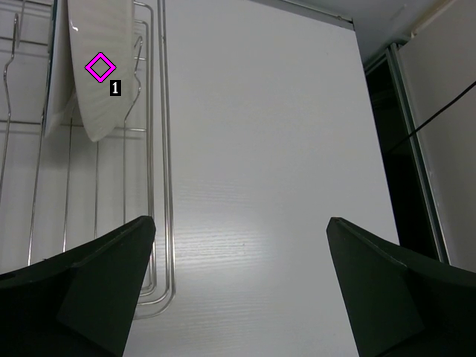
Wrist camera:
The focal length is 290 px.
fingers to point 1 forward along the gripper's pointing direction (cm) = 13.9
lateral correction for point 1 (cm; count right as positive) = -10.9
